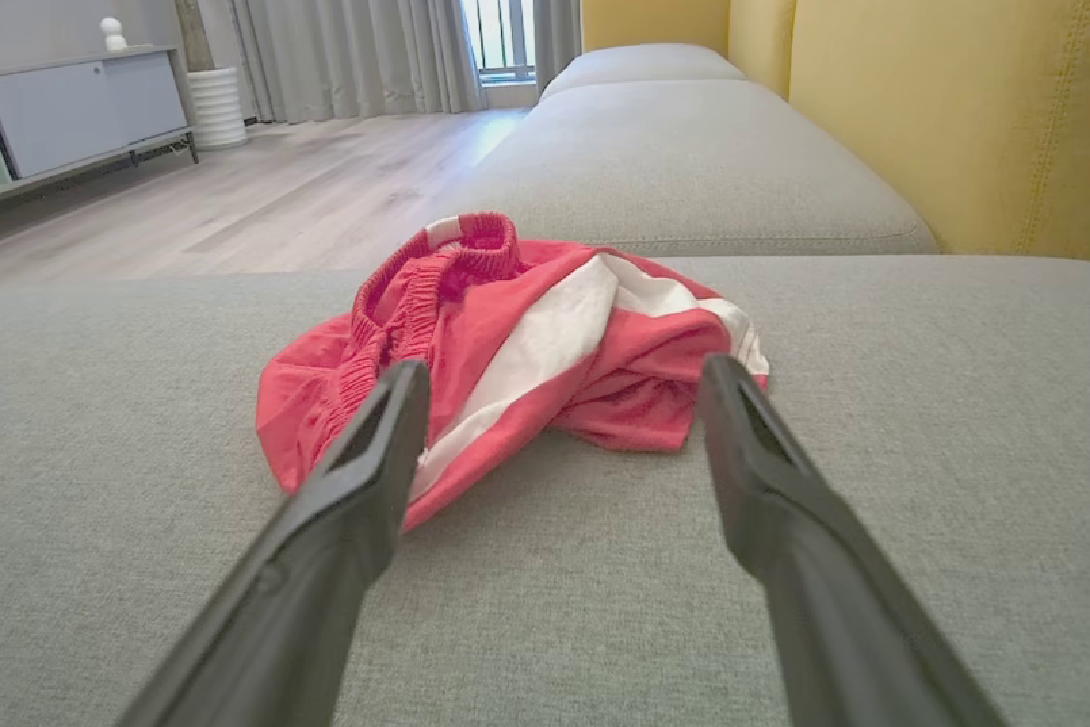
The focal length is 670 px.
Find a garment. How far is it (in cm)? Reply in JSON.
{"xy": [500, 340], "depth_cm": 27.8}
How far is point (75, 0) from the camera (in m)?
2.72
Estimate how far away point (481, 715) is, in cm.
19.1
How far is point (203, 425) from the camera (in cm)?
31.7
